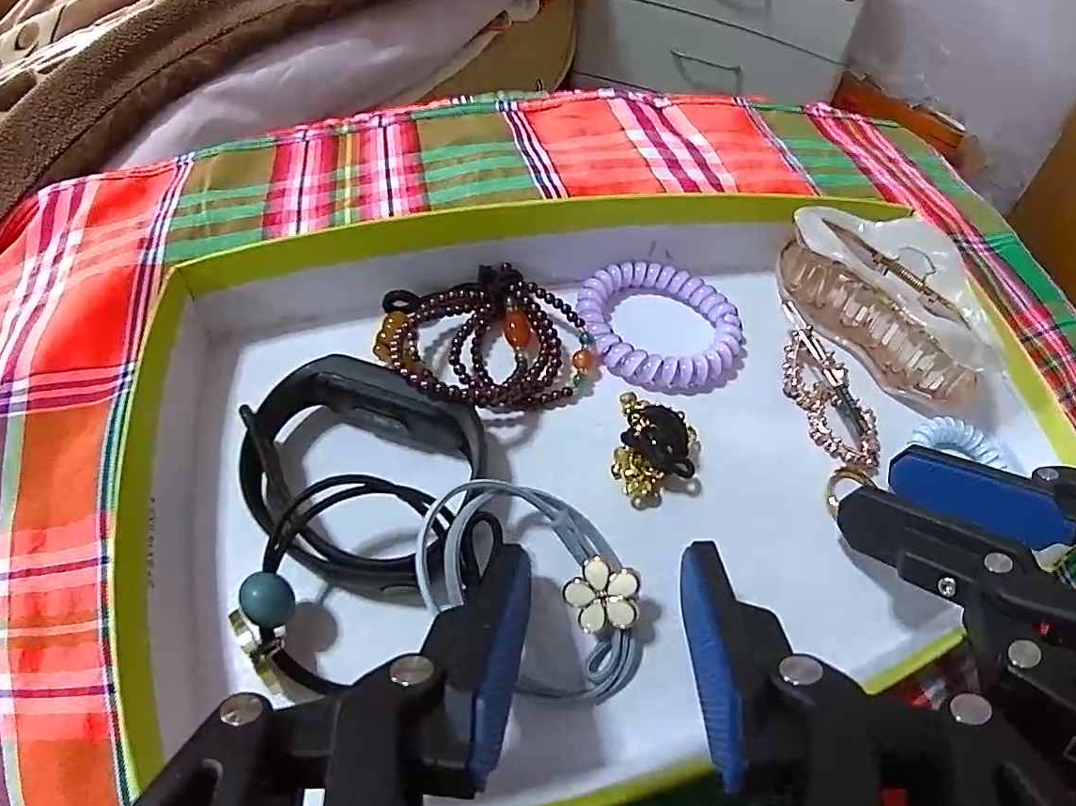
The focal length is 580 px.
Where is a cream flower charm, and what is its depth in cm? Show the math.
Pixel: (602, 594)
Edge pixels: (563, 594), (636, 594)
Apparent size = 636 - 563 = 73 px
Real size ≈ 1.6 cm
Depth = focal length · real size / apparent size = 580 · 1.6 / 73 = 12.7 cm
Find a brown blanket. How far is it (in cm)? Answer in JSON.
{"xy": [185, 22], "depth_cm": 27.8}
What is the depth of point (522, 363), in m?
0.160
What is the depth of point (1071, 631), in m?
0.076
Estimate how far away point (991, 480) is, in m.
0.128
